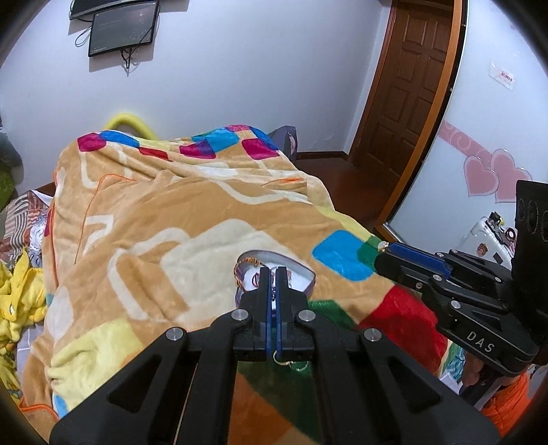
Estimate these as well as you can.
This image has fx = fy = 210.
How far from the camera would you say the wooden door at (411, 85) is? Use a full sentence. The camera's distance to the wooden door at (411, 85) comes out to 1251 millimeters.
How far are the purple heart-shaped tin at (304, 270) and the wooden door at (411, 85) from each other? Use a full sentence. In the real scene, the purple heart-shaped tin at (304, 270) and the wooden door at (411, 85) are separated by 1953 millimeters, point to point.
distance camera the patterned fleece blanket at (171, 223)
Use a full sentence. The depth of the patterned fleece blanket at (171, 223) is 303 millimeters.
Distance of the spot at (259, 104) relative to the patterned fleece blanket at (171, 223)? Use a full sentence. In the real scene, the patterned fleece blanket at (171, 223) and the spot at (259, 104) are separated by 1382 millimeters, point to point.
